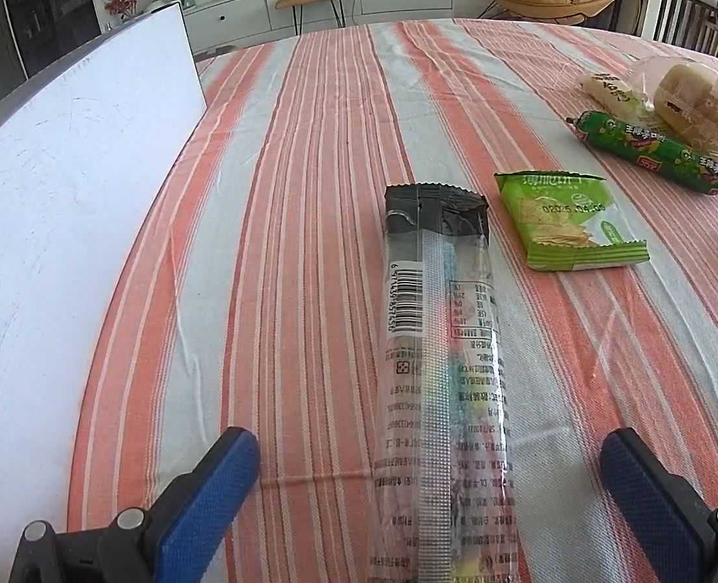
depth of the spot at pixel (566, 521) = 8.5 cm.
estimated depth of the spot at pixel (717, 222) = 14.9 cm.
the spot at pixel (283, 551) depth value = 9.4 cm.
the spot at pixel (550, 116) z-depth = 22.4 cm.
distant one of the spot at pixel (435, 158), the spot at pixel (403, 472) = The spot at pixel (435, 158).
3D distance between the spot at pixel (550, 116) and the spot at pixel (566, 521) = 23.7 cm.
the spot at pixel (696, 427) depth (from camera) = 9.1 cm.
